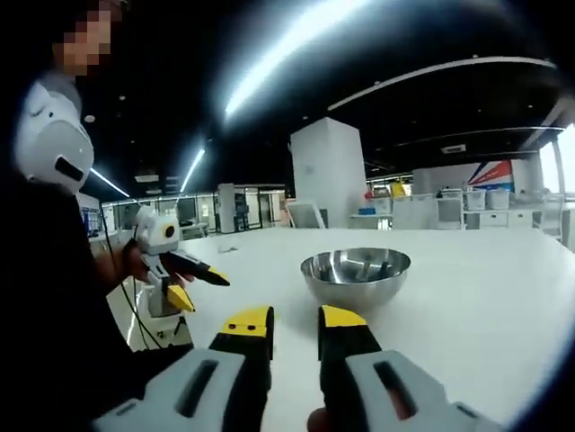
what depth is the stainless steel bowl at [355, 273] at
Answer:
36.0 cm.
Give the depth of the spot at [227, 299] relative to the camera.
Answer:
Depth: 39.2 cm.
So which is further, the spot at [310, 140] or the spot at [348, 308]?
Answer:
the spot at [310, 140]
I need the depth offset of the spot at [293, 67] relative to the spot at [352, 308], please.
Answer:
173.3 cm, approximately.
Please report the distance between the lens and the spot at [425, 301].
Answer:
Its depth is about 26.9 cm.
how about the spot at [349, 188], is it farther than 600 cm from the camera
Reply YES or NO.
Answer:
NO
what's the real distance the stainless steel bowl at [355, 273] to the spot at [348, 308]
Answer:
Straight line: 11.3 cm.
